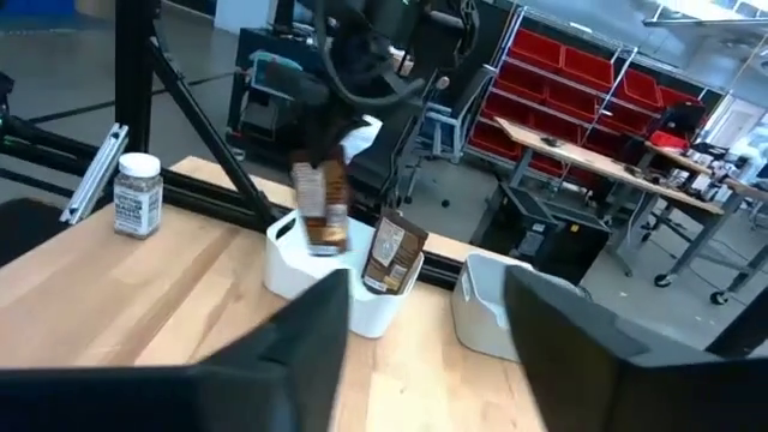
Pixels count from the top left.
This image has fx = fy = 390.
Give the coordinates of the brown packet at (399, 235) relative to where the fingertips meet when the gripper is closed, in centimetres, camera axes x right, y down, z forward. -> 0.8, 0.6, 43.7
